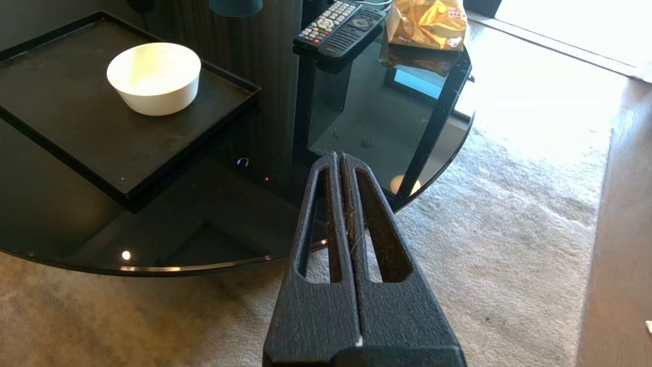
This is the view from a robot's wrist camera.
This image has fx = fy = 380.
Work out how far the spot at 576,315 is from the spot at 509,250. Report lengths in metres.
Roughly 0.192 metres in a straight line.

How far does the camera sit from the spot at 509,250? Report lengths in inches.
Around 38.4 inches.

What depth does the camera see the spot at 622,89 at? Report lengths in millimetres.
Depth: 1455 millimetres.

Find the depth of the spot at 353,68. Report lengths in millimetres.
627 millimetres from the camera.

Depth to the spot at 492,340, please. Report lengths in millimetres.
Around 832 millimetres.

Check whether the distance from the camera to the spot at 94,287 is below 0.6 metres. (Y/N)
N.

